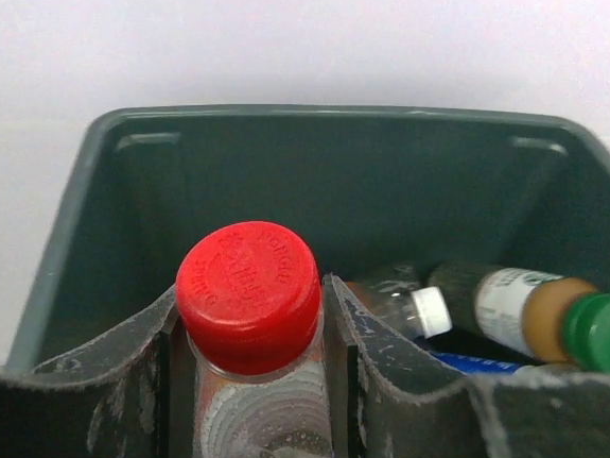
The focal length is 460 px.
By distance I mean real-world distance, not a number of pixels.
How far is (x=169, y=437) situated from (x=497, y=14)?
314 mm

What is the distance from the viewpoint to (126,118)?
26.2 cm

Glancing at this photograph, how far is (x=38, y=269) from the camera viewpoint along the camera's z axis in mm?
191

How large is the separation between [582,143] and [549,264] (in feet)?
0.28

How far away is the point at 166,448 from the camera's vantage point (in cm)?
10.0

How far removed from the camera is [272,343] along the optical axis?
9.7 cm

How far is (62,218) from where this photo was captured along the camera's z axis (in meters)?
0.21

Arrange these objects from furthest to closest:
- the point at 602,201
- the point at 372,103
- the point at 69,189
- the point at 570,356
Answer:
1. the point at 372,103
2. the point at 602,201
3. the point at 570,356
4. the point at 69,189

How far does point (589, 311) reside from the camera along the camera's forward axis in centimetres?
23.9

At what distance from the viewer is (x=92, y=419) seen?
62mm

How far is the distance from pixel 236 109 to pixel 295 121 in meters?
0.04

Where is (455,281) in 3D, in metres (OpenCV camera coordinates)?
(0.112, 0.039, 0.344)

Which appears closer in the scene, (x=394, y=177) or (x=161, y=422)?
(x=161, y=422)

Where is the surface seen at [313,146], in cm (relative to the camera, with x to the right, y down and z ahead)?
(0.5, -5.3, 29.6)

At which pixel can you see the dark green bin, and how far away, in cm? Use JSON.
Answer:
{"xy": [316, 172], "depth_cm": 31.1}

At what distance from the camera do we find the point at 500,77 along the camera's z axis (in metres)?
0.34

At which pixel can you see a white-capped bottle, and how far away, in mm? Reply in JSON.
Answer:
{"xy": [417, 310], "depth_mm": 304}

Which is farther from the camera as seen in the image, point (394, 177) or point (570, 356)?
point (394, 177)

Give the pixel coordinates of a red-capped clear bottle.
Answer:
(261, 427)

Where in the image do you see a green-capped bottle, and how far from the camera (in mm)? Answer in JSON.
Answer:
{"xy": [571, 326], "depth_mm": 244}

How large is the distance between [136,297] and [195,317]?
207mm
